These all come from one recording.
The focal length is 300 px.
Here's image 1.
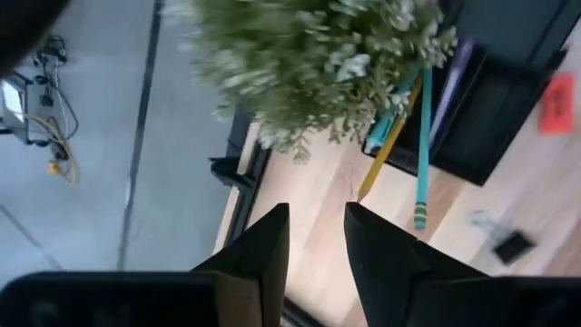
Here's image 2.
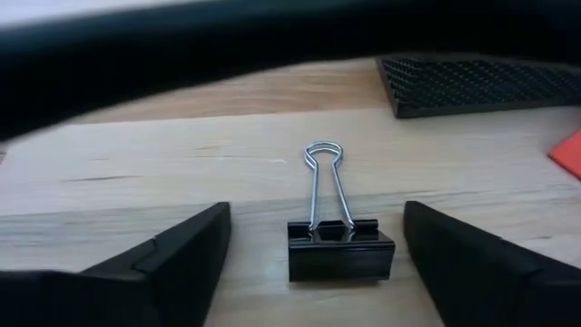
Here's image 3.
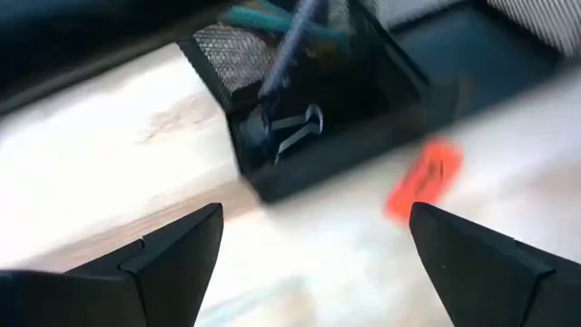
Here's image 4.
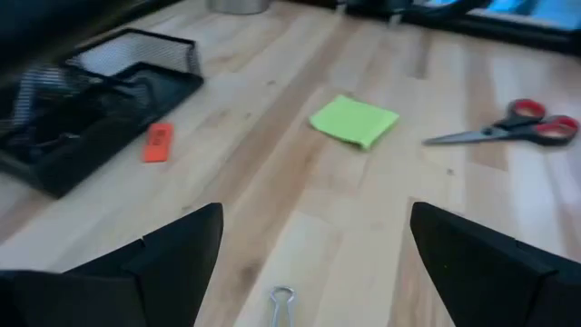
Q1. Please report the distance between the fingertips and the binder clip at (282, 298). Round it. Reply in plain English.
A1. Something like 0.11 metres.

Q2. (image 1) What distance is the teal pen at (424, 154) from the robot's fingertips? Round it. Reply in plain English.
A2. About 0.14 metres.

